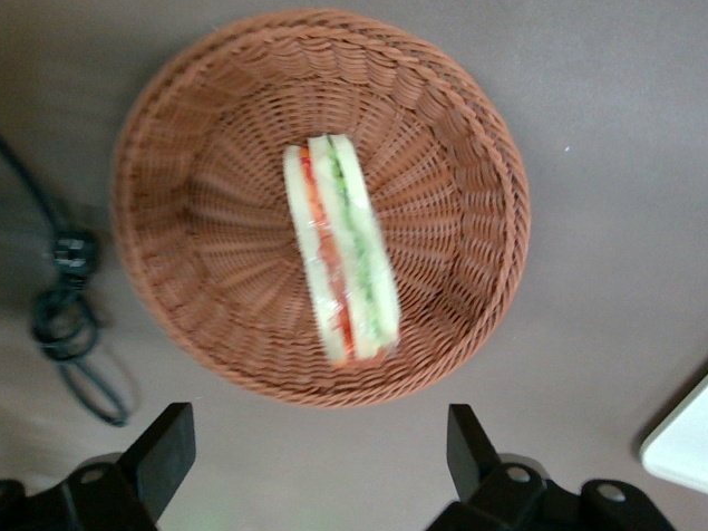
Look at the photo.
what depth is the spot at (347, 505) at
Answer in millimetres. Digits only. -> 505
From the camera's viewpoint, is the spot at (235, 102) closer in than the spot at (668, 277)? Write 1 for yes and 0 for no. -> 1
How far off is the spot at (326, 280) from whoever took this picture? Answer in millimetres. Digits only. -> 263
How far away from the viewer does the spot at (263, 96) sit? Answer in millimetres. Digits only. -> 306
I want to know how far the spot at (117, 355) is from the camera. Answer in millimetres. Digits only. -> 429
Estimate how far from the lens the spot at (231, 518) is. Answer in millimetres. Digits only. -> 529
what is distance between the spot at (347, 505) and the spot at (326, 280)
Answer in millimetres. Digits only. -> 367
